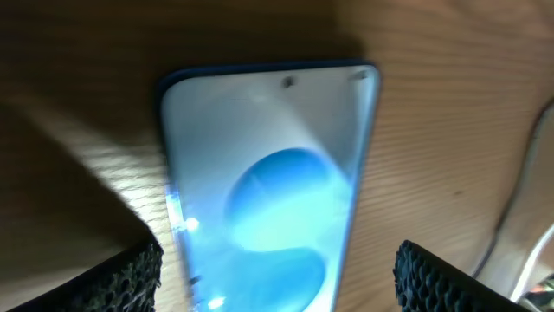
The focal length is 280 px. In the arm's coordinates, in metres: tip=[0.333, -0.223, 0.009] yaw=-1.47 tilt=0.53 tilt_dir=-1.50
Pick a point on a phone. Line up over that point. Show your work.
Phone: pixel (266, 124)
Spot straight below the gripper: (257, 231)
Offset right in the picture ≈ 0.004 m
Offset up in the picture ≈ 0.041 m
Picture right, in the arm's axes = (cos(yaw), sin(yaw)) = (cos(-1.47), sin(-1.47)) = (0.101, -0.995)
Picture up, in the arm's axes = (-sin(yaw), cos(yaw)) = (0.995, 0.101)
Move = offset right * picture right + offset up * picture up = 0.004 * (0.101, -0.995) + 0.041 * (0.995, 0.101) = (0.041, 0.000) m
New position = tip + move = (0.333, -0.223) + (0.041, 0.000) = (0.374, -0.223) m
Length of the move = sqrt(0.041^2 + 0.000^2) = 0.041 m
Lined up before the move (within 0.02 m)? 0.041 >= 0.02, so no
